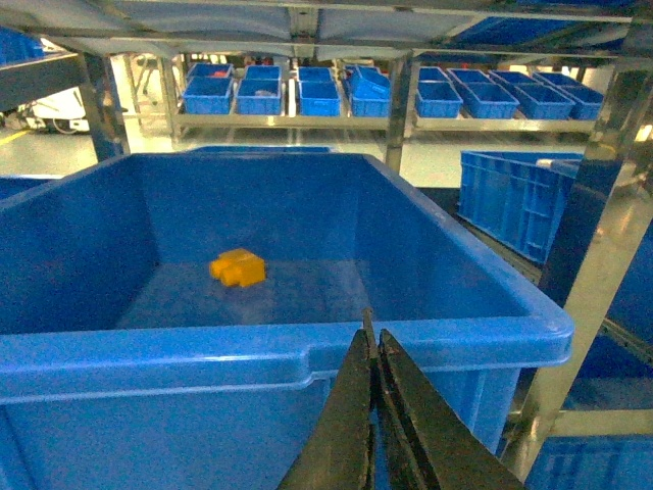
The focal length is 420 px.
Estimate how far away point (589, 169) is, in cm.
28.1
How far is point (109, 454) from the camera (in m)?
0.177
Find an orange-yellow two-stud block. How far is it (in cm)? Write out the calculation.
Position in the image: (238, 266)
Opposite edges: (209, 267), (265, 267)
Size in the image = 265 - 209 = 56 px
Actual size ≈ 7.8 cm
Distance from the camera = focal length * actual size / size in the image = 420 * 7.8 / 56 = 58.5 cm
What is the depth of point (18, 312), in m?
0.322
